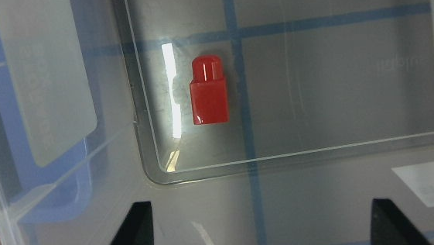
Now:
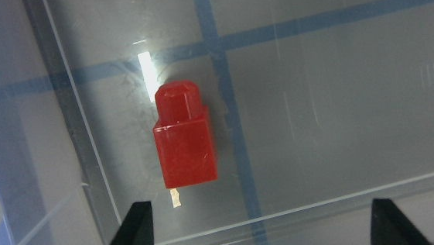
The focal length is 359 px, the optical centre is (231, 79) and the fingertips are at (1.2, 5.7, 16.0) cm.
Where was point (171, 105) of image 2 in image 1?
[202, 69]
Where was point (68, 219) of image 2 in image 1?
[120, 146]
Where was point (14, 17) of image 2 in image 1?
[103, 2]
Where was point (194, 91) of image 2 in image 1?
[218, 62]
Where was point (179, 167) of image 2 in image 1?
[204, 110]
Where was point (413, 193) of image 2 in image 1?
[367, 153]
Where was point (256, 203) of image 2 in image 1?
[252, 148]
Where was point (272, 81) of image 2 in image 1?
[272, 63]
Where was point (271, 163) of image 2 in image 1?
[266, 120]
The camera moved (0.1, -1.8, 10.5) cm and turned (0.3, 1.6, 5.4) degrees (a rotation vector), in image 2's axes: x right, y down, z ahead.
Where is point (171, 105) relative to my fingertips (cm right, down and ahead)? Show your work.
Same point in image 1: (202, 69)
Lens distortion: small
Corrected for the turn = (202, 69) rotated by (-0.3, -1.6, -5.4) degrees = (191, 74)
Parallax in y = 74 - 105 = -31 px
Pixels from centre = 74 - 79 = -5 px
Depth = (focal length * move down - pixels from centre * move ahead) / parallax = (359 * (-1.8) - (-5) * 10.5) / (-31) = (-646.2 - (-52.5)) / (-31) = -593.7 / (-31) = 19.2 cm
Right of the camera = (x - centre x) * depth / focal length = (171 - 231) * 19.2 / 359 = -3.2 cm
Down from the camera = (y - centre y) * depth / focal length = (105 - 79) * 19.2 / 359 = 1.4 cm
From the fingertips = (right, down, depth) - fingertips = (-3.2, 1.4, 19.2) - (1.2, 5.7, 16.0) = (-4.4, -4.3, 3.2) cm
Between the fingers? no
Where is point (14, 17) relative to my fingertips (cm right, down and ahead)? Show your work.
Same point in image 1: (103, 2)
Lens distortion: small
Corrected for the turn = (103, 2) rotated by (-0.3, -1.6, -5.4) degrees = (85, 16)
Parallax in x = 85 - 14 = 71 px
Pixels from centre = 85 - 231 = -146 px
Depth = (focal length * move right - pixels from centre * move ahead) / parallax = (359 * 0.1 - (-146) * 10.5) / 71 = (35.9 - (-1533)) / 71 = 1568.9 / 71 = 22.1 cm
Right of the camera = (x - centre x) * depth / focal length = (14 - 231) * 22.1 / 359 = -13.4 cm
Down from the camera = (y - centre y) * depth / focal length = (17 - 79) * 22.1 / 359 = -3.8 cm
From the fingertips = (right, down, depth) - fingertips = (-13.4, -3.8, 22.1) - (1.2, 5.7, 16.0) = (-14.6, -9.5, 6.1) cm
Between the fingers? no
